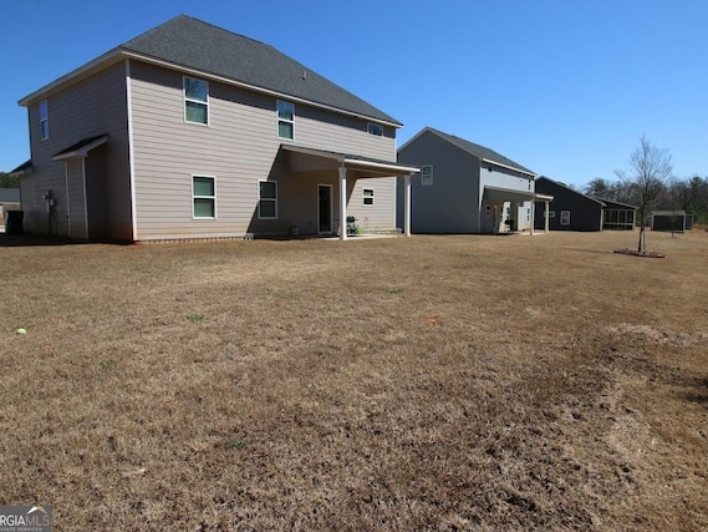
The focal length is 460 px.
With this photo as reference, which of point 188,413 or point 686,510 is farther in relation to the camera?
point 188,413

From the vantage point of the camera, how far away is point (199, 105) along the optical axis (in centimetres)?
1544

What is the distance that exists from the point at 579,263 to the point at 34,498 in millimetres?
13420

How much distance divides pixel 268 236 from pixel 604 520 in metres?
16.4

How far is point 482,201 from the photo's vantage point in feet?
97.2

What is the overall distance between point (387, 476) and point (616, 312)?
570 centimetres

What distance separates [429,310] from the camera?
6507 millimetres

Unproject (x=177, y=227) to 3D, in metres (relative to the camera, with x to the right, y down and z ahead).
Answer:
(-5.70, -1.25, 15.10)

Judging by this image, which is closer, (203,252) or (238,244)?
(203,252)

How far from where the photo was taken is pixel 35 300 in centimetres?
661

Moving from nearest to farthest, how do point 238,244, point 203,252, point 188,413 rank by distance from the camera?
1. point 188,413
2. point 203,252
3. point 238,244

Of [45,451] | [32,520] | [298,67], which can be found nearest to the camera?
[32,520]

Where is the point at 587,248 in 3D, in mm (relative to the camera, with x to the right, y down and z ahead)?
(10004, -744, 19281)

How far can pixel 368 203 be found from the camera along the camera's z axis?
73.6ft

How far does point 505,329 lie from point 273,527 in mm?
4146

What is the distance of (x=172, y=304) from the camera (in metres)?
6.48

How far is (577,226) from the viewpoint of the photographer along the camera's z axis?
142 ft

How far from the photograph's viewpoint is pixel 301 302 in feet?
22.3

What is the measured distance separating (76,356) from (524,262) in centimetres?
1105

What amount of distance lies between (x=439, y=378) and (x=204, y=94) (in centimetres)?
1452

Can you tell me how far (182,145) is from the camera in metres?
15.1

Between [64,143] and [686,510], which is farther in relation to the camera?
[64,143]

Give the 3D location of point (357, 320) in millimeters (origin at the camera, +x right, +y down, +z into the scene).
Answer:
(52, 702, 5893)
